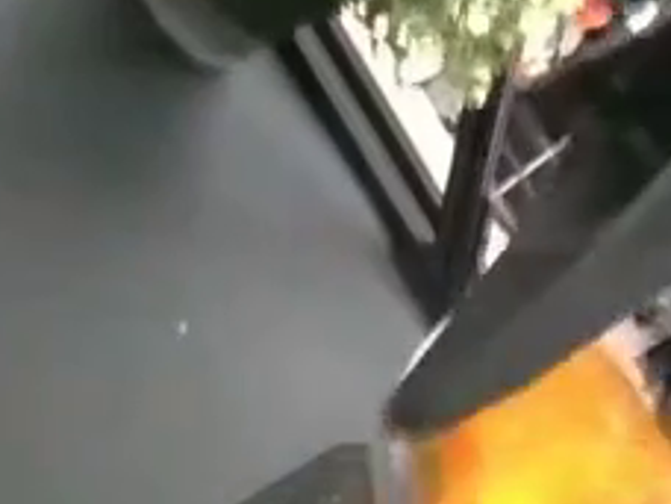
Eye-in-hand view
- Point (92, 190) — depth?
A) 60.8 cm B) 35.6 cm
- B
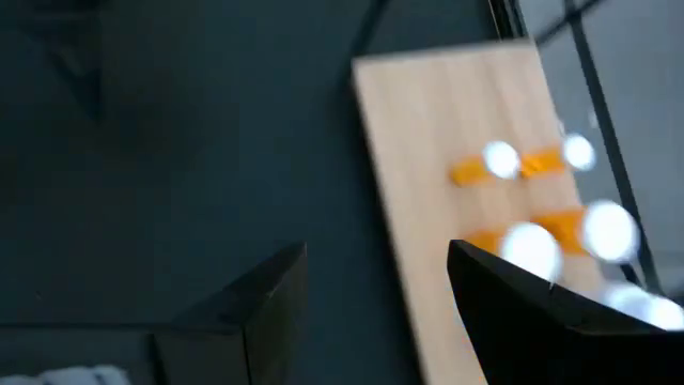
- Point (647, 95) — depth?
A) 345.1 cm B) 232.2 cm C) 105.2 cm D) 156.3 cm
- D
